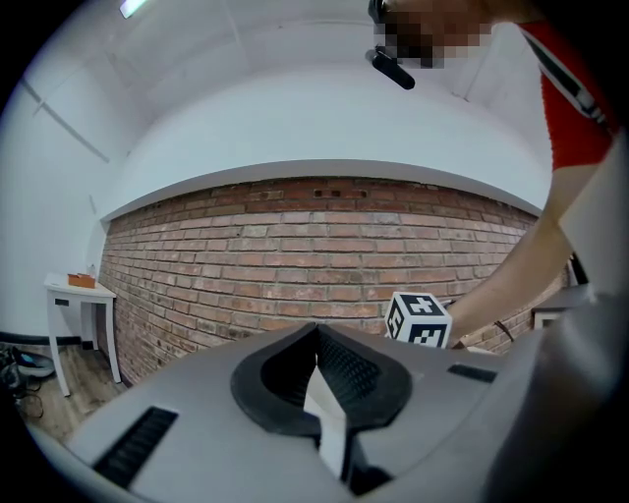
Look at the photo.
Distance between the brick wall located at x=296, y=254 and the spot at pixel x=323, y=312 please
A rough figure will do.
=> 0.24 m.
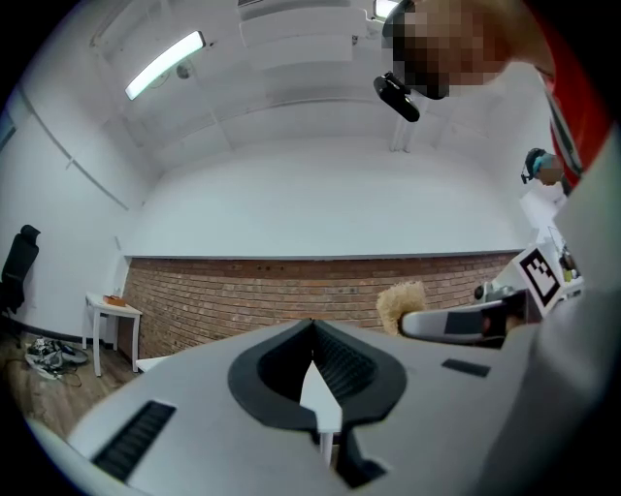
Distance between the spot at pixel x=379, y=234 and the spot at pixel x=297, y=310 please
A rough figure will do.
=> 0.84 m.
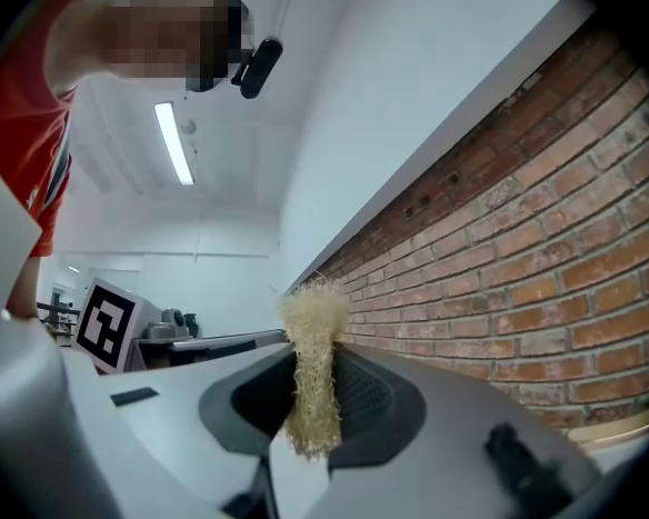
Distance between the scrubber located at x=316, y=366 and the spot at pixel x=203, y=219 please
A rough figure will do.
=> 3.39 m.
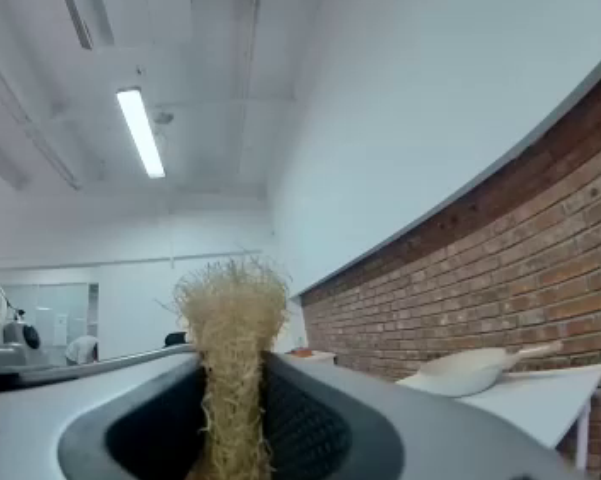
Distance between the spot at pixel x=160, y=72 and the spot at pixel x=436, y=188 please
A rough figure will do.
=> 2.48 m.
